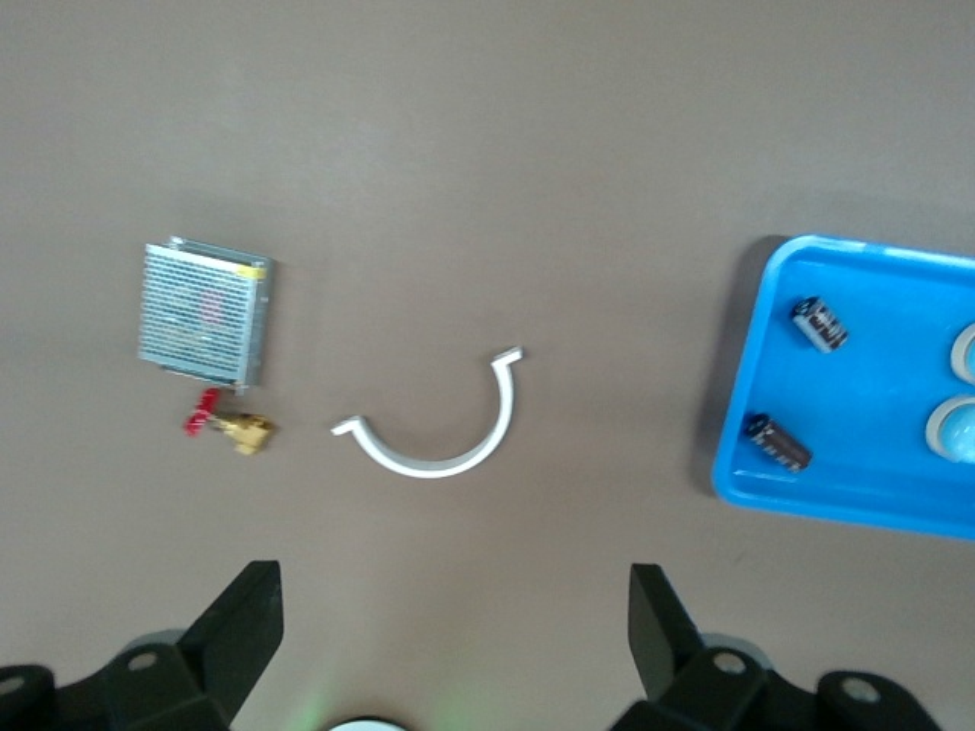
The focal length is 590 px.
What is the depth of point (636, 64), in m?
0.51
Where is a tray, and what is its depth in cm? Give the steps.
Pixel: (858, 402)
Endpoints: (841, 519), (880, 246)
Apparent size = √((880 - 841)² + (519 - 246)²) = 276 px
True size ≈ 26.3 cm
Distance from the camera = focal length · true size / apparent size = 590 · 26.3 / 276 = 56.2 cm
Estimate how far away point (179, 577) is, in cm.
65.7
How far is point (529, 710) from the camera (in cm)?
68.6
